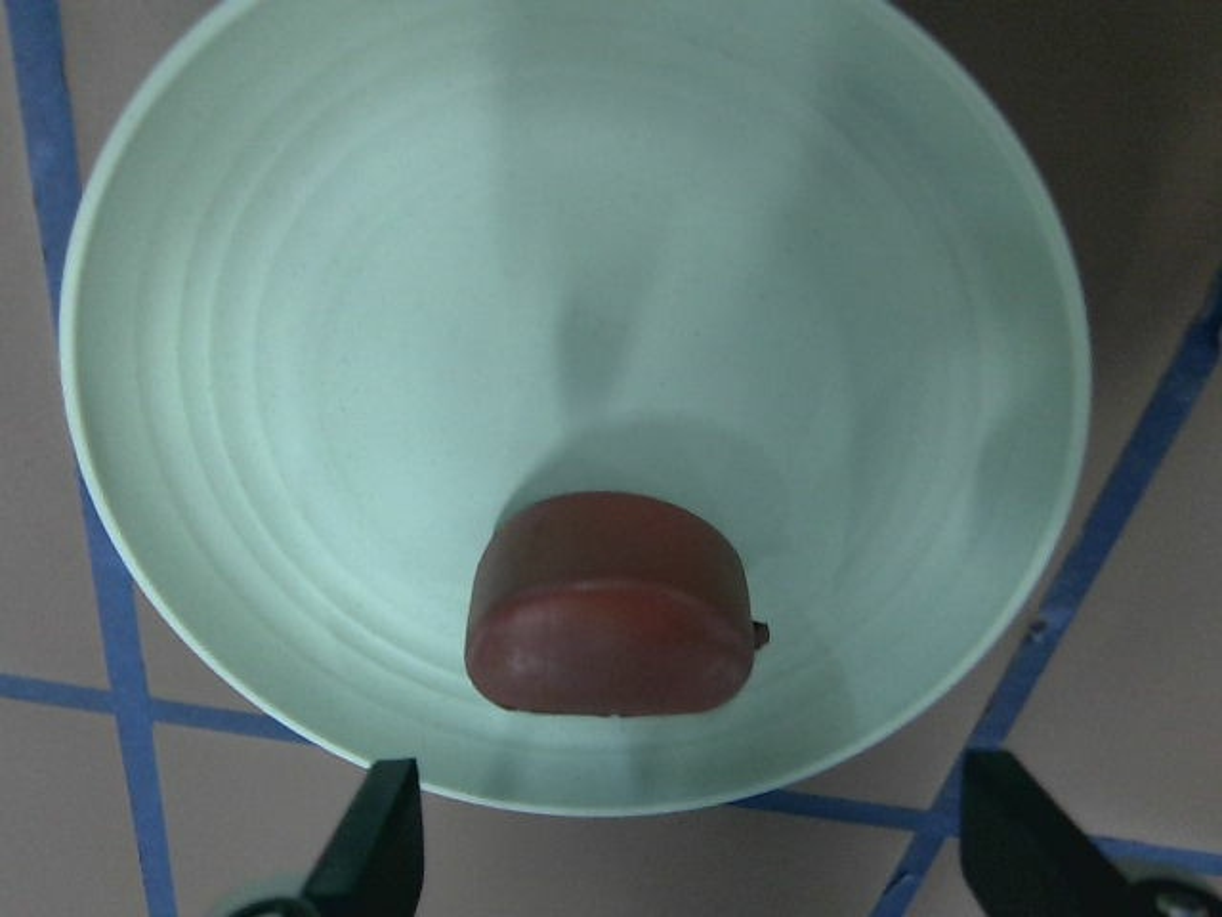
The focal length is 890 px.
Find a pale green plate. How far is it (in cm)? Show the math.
Location: (422, 268)
Opposite edges: (69, 406), (1087, 406)
Apparent size = 1087 - 69 = 1018 px
Actual size: about 19.3 cm
Distance = focal length * actual size / apparent size = 890 * 19.3 / 1018 = 16.9 cm
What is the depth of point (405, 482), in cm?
20.3
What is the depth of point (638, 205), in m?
0.169
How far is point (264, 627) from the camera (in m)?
0.212
